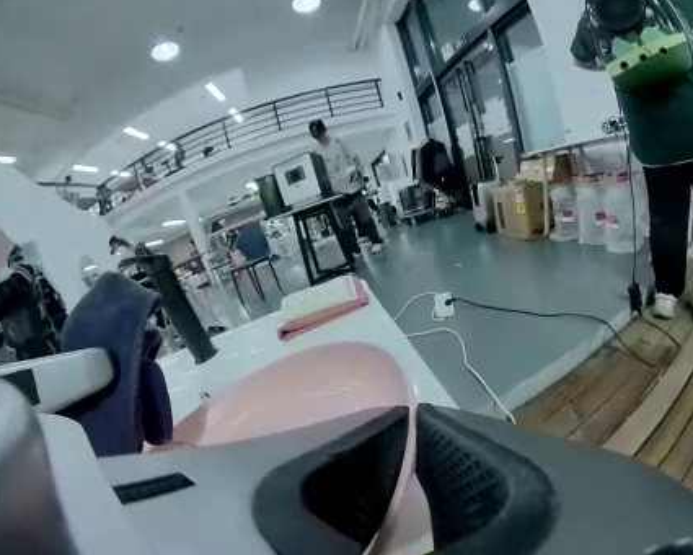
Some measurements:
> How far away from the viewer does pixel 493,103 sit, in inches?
about 105.9 in
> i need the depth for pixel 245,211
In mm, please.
about 5868 mm
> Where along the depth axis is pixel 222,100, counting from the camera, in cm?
about 512.7 cm
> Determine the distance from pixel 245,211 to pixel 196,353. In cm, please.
about 610.4 cm
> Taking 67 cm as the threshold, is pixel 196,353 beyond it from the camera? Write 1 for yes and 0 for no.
0
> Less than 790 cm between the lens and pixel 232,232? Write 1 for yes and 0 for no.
1
